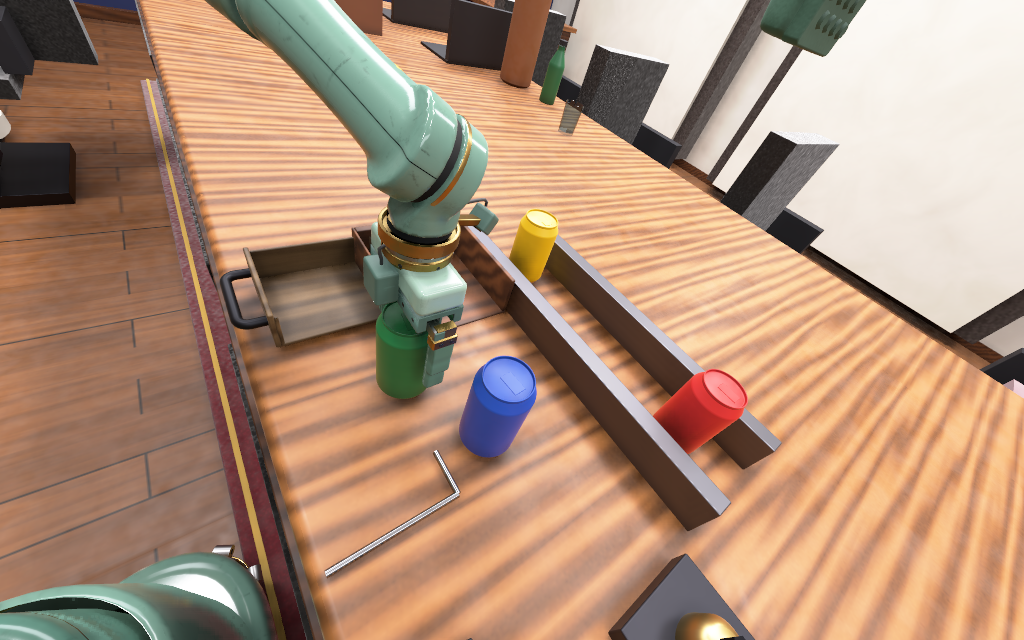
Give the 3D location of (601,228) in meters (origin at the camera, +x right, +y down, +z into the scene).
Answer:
(0.218, -0.223, 0.892)

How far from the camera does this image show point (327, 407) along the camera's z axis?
0.42m

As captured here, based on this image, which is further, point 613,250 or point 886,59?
point 886,59

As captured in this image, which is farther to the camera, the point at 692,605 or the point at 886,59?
the point at 886,59

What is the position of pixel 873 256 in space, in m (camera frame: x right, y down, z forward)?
(2.762, -0.485, 2.793)

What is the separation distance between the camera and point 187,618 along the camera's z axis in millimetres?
464

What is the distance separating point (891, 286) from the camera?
2.76 meters

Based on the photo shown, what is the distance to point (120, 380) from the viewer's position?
3.539 feet

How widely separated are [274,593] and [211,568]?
24.1 centimetres

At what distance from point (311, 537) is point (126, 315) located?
143.5 centimetres

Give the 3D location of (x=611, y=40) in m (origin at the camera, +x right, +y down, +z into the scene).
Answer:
(1.081, -3.036, 3.971)

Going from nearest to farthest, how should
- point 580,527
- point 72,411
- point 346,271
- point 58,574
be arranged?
point 580,527, point 346,271, point 58,574, point 72,411

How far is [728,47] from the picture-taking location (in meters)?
3.20

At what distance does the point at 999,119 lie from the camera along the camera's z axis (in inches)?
86.61

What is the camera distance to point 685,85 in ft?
11.52

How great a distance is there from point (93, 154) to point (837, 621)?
114.10 inches

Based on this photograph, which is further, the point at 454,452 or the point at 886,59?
the point at 886,59

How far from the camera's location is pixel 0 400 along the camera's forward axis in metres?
0.97

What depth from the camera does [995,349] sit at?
2.62 metres

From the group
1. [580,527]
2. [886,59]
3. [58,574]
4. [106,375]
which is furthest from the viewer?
[886,59]

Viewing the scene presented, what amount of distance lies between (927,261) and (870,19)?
1.71m

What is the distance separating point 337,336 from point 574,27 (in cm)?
521.9

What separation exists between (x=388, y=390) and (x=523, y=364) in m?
0.17
